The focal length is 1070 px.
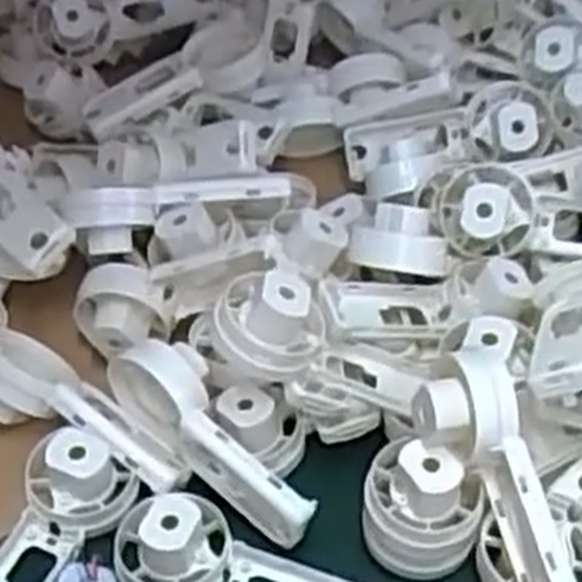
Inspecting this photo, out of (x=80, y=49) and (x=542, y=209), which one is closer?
(x=542, y=209)

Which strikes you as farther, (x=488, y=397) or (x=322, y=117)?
(x=322, y=117)

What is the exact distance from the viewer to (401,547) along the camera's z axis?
357 mm

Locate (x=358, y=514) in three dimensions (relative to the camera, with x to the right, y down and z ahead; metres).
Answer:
(0.024, 0.079, 0.375)

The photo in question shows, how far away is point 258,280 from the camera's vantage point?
15.27 inches

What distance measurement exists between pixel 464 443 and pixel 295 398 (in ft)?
0.202

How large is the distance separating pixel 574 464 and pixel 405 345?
0.257ft

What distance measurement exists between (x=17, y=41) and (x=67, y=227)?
0.208m

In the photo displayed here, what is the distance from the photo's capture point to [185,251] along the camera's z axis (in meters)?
0.420

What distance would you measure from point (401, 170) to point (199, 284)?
107 millimetres

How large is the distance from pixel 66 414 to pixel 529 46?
29.0cm

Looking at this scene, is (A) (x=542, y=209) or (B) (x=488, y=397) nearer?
(B) (x=488, y=397)

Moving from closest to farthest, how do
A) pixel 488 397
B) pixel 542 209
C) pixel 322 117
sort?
pixel 488 397, pixel 542 209, pixel 322 117

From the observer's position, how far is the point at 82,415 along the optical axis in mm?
385

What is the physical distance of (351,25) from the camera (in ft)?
1.781

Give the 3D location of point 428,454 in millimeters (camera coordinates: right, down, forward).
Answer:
(46, 54, 353)

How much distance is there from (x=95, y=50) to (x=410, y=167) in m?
0.188

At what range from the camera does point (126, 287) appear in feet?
1.361

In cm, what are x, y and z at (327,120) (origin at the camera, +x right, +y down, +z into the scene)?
(1.7, -7.9, 49.5)

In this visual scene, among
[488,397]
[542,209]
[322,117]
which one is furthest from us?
[322,117]

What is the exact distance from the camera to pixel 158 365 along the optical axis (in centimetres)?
38.7

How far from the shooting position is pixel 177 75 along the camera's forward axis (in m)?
0.499

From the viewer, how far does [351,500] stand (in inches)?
15.02
